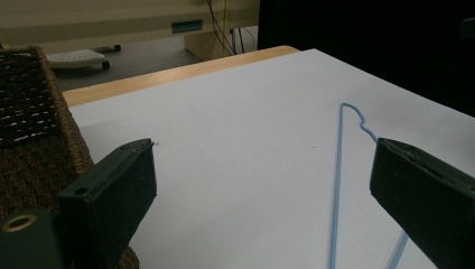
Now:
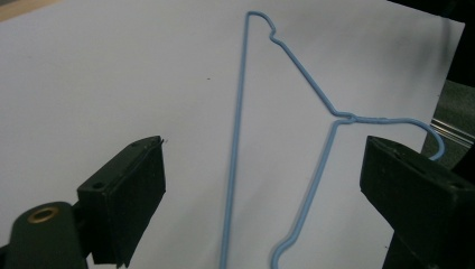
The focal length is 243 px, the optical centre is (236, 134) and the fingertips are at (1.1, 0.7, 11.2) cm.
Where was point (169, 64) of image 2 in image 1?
[283, 131]
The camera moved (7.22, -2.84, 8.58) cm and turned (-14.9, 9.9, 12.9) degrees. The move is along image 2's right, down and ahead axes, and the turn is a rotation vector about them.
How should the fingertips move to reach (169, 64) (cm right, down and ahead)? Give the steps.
In image 1: (283, 131)
Lens distortion: small
Without the rotation = (283, 131) rotated by (14.9, -9.9, -12.9) degrees = (232, 61)
Parallax in x = 232 - 169 = 63 px
Pixels from centre = 232 - 236 = -4 px
Depth = (focal length * move right - pixels from centre * move ahead) / parallax = (243 * 7.22 - (-4) * 8.58) / 63 = (1754.46 - (-34.32)) / 63 = 1788.78 / 63 = 28.4 cm
Right of the camera = (x - centre x) * depth / focal length = (169 - 236) * 28.4 / 243 = -7.8 cm
Down from the camera = (y - centre y) * depth / focal length = (64 - 134) * 28.4 / 243 = -8.2 cm
From the fingertips = (right, down, depth) - fingertips = (-7.8, -8.2, 28.4) - (1.1, 0.7, 11.2) = (-8.9, -8.9, 17.2) cm
If I closed now, would that point be between the fingertips? no
